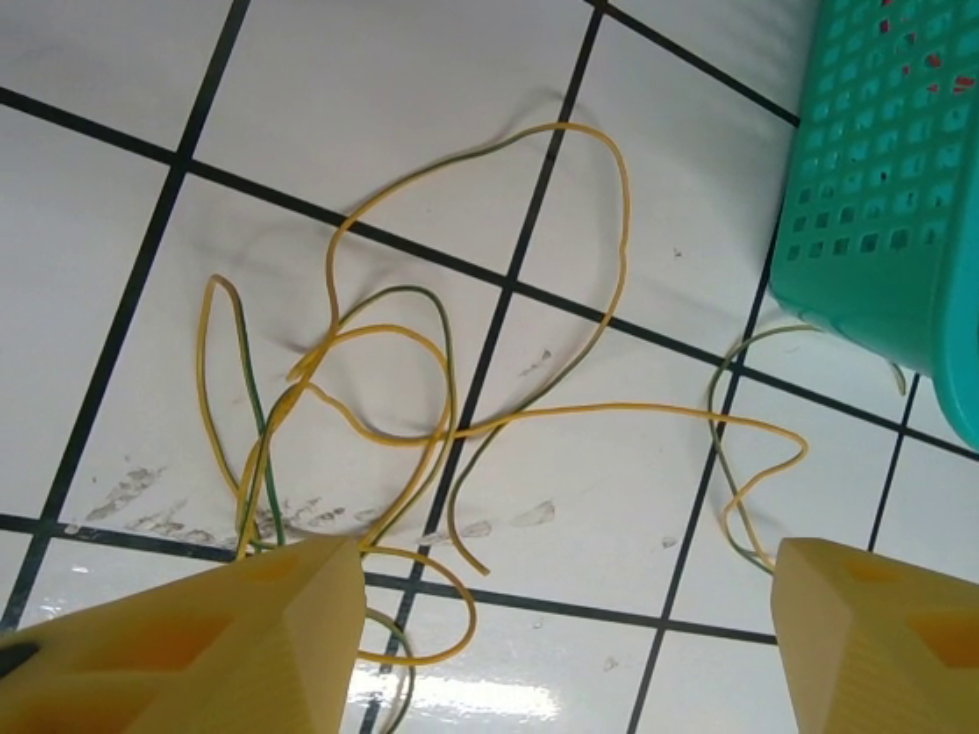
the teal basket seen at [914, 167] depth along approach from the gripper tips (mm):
130
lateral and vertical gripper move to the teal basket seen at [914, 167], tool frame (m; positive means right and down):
[+0.101, -0.022]
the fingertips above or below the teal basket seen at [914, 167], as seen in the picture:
below
